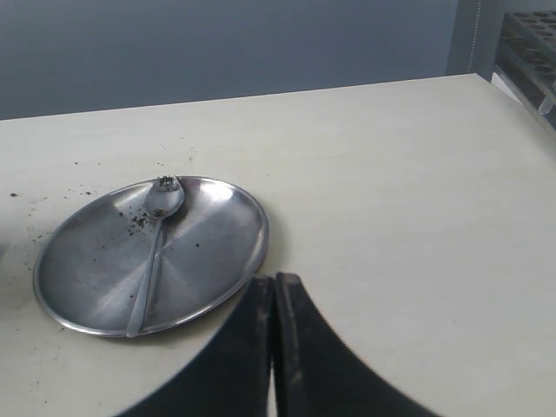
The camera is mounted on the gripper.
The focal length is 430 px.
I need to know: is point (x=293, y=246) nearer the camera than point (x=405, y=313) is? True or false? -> false
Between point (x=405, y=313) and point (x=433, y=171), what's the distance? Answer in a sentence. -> That's roughly 20.3 cm.
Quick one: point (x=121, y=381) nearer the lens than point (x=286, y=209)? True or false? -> true
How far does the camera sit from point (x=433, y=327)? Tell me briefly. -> Somewhere near 31.6 cm.
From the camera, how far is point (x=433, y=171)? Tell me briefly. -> Roughly 47.7 cm.
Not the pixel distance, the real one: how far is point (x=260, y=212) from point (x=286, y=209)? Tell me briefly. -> Straight line: 3.7 cm.
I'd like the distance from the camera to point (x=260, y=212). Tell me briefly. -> About 41.4 cm.
